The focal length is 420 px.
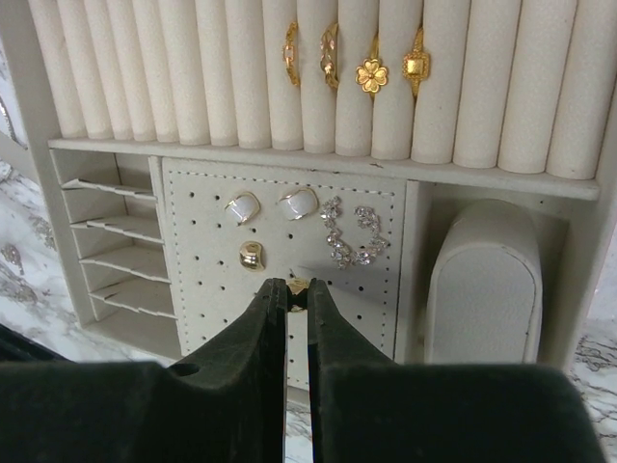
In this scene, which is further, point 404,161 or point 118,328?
point 118,328

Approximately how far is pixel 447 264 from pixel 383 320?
0.126 feet

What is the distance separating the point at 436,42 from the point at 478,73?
1.5 centimetres

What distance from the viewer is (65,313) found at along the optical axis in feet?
1.286

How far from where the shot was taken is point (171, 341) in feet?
0.695

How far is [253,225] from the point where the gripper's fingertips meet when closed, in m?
0.033

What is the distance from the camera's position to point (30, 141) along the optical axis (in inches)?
7.41

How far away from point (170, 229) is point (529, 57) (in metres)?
0.147

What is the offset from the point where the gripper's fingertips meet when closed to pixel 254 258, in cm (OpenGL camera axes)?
(-1.8, 0.9, -1.8)

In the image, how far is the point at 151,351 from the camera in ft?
0.683

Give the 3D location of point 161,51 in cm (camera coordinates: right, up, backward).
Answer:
(-5.7, 7.0, -16.3)

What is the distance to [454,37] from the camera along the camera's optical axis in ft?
0.392

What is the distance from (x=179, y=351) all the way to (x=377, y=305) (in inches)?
4.23

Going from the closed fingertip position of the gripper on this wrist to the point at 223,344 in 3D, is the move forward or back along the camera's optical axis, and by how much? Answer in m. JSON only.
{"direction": "back", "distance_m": 0.062}

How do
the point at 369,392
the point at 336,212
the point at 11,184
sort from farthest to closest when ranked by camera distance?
the point at 11,184 > the point at 336,212 > the point at 369,392

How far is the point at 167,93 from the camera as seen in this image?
6.65 inches

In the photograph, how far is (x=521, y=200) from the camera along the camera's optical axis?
15.2cm

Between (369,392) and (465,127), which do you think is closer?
(369,392)

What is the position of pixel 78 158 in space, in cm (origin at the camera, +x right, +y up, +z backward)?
(-11.3, 3.6, -20.6)

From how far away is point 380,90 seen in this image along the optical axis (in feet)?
0.439

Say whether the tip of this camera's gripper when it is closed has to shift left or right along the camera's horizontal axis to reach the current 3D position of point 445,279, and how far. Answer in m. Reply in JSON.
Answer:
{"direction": "right", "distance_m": 0.046}

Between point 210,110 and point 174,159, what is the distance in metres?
0.026

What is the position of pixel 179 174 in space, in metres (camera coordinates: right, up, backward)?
(-0.053, 0.023, -0.172)

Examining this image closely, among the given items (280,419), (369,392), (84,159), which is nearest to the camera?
(369,392)

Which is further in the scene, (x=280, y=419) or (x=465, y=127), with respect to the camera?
(x=465, y=127)

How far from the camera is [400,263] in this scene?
0.474 ft

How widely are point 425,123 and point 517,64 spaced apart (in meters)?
0.030
